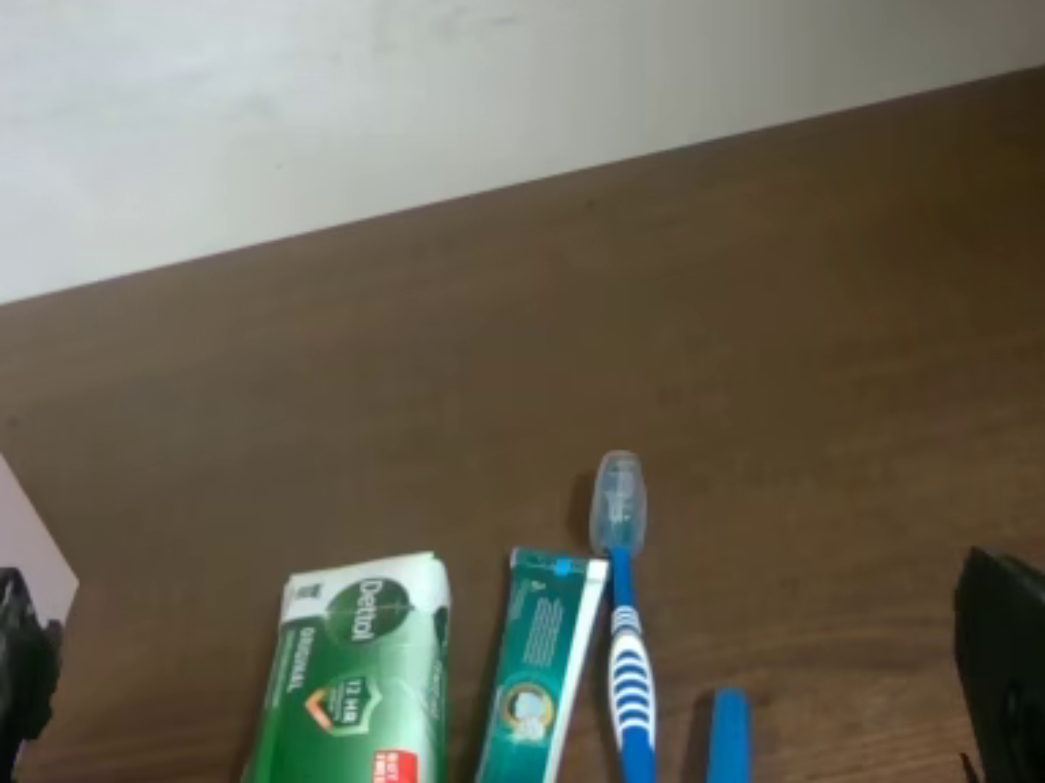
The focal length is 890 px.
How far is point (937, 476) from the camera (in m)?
0.32
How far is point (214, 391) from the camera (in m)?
0.47
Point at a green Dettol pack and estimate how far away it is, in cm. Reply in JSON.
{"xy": [350, 732], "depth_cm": 24.2}
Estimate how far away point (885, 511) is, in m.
0.31
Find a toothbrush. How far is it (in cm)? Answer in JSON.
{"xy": [617, 503], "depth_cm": 31.1}
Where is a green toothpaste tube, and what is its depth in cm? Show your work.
Position in the image: (552, 604)
Edges: (497, 665), (580, 678)
Apparent size = sqrt((580 - 497)**2 + (678 - 665)**2) = 84 px
Physical size ~ 2.5 cm
Depth = focal length * physical size / apparent size = 890 * 2.5 / 84 = 26.5 cm
